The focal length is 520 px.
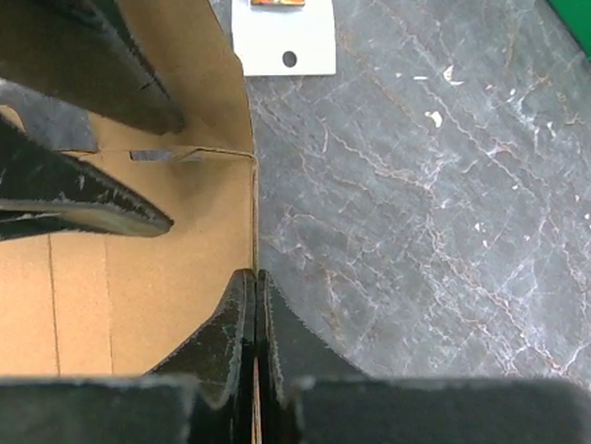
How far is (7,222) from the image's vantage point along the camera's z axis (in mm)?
130

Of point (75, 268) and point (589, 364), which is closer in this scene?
point (75, 268)

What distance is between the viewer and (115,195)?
0.124 metres

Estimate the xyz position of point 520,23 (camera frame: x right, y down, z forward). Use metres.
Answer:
(0.126, -0.111, 0.294)

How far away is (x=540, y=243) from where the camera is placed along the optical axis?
1.007 feet

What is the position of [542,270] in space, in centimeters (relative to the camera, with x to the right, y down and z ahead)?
(14.4, 2.8, 30.8)

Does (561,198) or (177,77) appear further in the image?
(561,198)

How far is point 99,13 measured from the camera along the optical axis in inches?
4.44

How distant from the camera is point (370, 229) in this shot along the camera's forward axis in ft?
0.888

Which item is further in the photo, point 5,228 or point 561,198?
point 561,198

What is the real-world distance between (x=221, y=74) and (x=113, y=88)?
0.105 ft

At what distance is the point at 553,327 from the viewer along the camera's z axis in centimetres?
31.3

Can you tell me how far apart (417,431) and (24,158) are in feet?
0.282

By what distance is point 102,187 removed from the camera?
118 millimetres

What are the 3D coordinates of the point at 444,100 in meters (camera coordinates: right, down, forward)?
(0.079, -0.065, 0.281)

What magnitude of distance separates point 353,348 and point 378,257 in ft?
0.161

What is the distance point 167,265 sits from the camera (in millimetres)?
195

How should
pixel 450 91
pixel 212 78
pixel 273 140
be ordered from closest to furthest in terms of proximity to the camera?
pixel 212 78
pixel 273 140
pixel 450 91

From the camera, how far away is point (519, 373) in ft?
1.008

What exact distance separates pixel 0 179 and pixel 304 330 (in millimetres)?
61

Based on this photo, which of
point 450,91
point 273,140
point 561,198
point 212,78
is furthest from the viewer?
point 561,198

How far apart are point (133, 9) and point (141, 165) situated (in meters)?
0.059

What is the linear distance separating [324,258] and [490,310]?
0.106 meters
